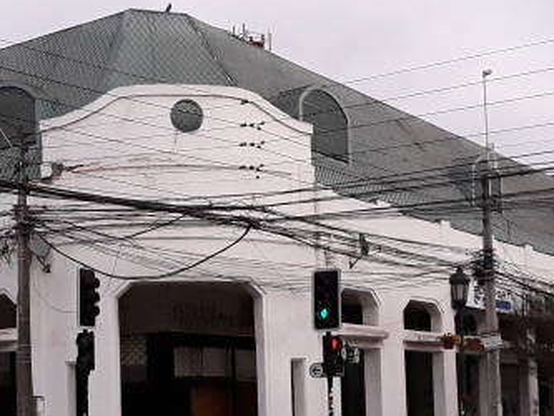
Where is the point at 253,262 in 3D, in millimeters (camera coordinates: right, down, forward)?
(-537, 1239, 24520)

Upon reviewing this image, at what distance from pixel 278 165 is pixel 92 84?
5072mm

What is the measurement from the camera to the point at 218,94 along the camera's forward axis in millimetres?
24700

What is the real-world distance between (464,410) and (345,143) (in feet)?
27.0

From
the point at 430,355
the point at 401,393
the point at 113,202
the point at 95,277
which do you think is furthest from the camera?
the point at 430,355

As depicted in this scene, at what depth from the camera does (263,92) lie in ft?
93.1

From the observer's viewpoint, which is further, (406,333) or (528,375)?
(528,375)

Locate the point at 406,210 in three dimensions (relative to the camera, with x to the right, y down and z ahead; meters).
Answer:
(3.53, 0.10, 30.17)

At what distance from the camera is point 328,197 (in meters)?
26.9

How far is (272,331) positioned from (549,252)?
17.9 metres

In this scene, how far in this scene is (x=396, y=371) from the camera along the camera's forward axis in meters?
27.7

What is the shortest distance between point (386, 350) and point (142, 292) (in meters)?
6.43

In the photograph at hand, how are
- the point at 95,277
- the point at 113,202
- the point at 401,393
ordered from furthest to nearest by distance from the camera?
the point at 401,393, the point at 95,277, the point at 113,202

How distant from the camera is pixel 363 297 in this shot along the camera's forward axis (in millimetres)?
27919

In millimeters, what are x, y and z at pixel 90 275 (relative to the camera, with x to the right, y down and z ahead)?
(-3571, 1279, 20186)

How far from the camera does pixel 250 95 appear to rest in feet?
82.0

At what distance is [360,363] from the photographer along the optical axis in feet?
95.3

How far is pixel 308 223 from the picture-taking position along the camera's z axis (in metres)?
26.0

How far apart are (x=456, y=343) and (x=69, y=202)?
9.76 m

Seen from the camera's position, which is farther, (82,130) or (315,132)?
(315,132)

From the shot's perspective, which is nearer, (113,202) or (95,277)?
(113,202)

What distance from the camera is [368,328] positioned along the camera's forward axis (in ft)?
87.7

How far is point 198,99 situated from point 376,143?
1023cm
